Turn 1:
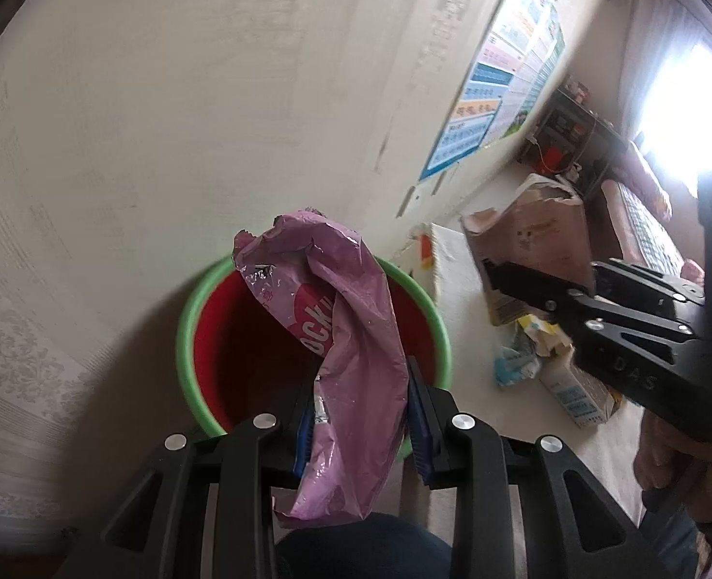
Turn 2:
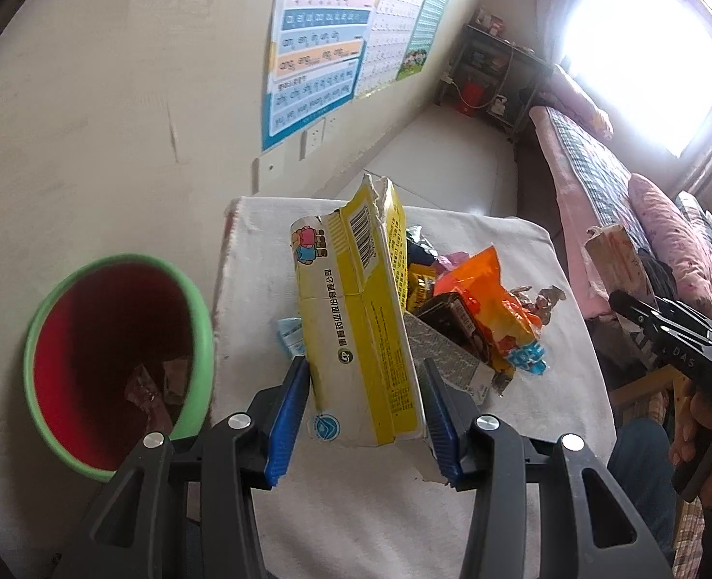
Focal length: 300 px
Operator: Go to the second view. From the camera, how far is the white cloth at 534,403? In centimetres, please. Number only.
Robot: 30.0
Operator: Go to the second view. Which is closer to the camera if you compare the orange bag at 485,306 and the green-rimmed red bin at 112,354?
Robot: orange bag
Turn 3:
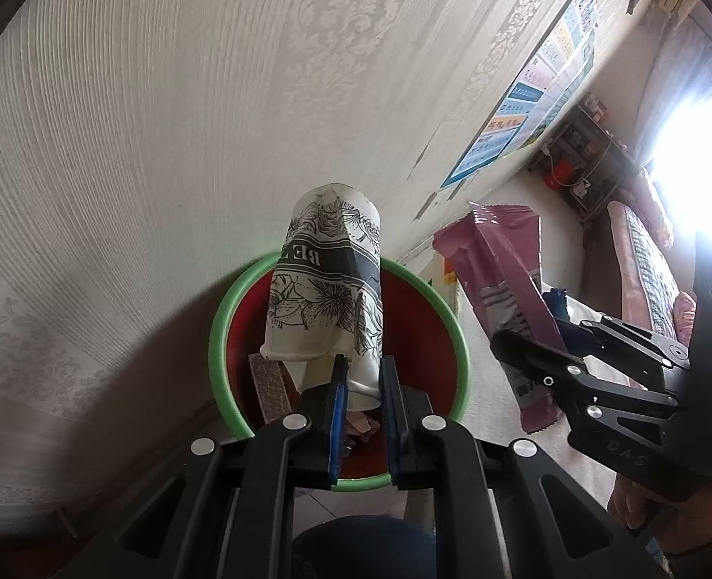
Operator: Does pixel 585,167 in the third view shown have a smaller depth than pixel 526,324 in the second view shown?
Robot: nope
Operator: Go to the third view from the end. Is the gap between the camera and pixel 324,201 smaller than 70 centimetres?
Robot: yep
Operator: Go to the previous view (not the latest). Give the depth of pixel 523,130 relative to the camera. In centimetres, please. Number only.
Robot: 174.5
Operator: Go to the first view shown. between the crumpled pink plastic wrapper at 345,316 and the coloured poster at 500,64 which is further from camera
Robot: coloured poster
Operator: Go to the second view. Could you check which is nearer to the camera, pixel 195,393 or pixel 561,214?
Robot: pixel 195,393
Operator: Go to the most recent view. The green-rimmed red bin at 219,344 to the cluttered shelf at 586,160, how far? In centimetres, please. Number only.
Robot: 270.0
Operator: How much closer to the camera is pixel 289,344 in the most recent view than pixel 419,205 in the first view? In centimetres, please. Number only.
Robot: 61.0
